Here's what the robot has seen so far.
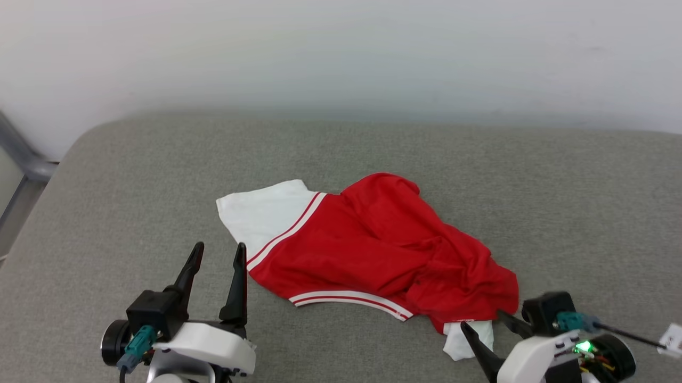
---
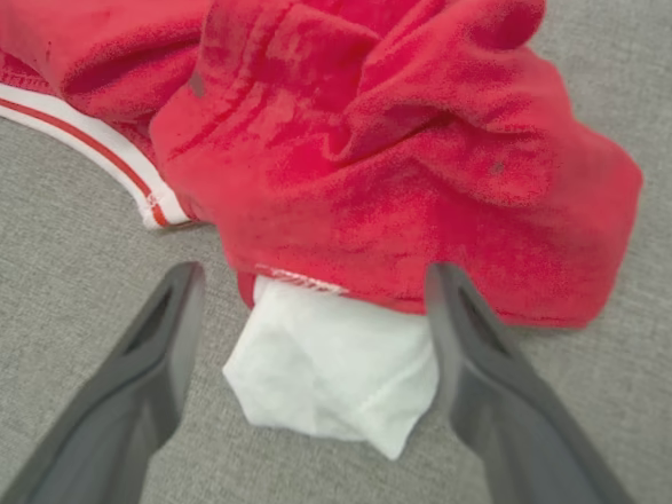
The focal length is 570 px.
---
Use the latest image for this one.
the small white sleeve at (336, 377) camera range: 15.1 cm.
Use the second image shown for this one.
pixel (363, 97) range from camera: 12.4 cm.
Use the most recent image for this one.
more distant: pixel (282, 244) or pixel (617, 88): Pixel (617, 88).
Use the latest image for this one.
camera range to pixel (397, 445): 15.0 cm.
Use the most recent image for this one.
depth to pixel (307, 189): 13.8 cm.
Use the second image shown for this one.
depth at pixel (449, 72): 12.0 cm.
